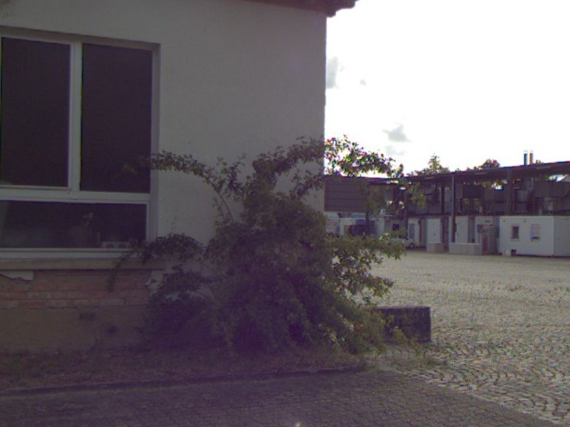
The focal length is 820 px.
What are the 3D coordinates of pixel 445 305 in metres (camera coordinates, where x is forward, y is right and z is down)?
(14.69, 2.92, 1.60)

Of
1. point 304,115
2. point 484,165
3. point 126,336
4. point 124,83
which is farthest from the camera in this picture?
point 484,165

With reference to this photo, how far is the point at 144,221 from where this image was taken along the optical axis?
891 centimetres

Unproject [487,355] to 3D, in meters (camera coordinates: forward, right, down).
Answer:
(8.99, 2.26, 1.51)

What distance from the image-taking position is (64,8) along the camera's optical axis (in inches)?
331

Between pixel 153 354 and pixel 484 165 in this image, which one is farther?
pixel 484 165

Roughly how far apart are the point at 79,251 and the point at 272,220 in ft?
6.82

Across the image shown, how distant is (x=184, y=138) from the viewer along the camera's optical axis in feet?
29.3

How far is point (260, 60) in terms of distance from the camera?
366 inches

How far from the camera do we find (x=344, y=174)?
8339mm

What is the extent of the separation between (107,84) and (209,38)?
630cm

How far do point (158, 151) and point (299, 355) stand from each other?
8.09 feet

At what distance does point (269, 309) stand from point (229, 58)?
2.86 m

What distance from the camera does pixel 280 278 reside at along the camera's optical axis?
8029 millimetres

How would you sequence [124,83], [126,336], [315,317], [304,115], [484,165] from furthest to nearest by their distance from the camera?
[484,165] → [124,83] → [304,115] → [126,336] → [315,317]

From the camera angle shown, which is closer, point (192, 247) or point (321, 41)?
point (192, 247)

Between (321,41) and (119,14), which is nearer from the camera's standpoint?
(119,14)

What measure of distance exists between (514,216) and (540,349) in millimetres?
54134

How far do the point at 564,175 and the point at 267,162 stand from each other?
61.7 m

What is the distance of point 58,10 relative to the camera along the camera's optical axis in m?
8.35

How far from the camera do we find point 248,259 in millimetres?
9133

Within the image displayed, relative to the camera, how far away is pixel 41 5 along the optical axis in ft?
27.2

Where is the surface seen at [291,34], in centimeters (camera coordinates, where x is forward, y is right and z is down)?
(946, 8, -199)
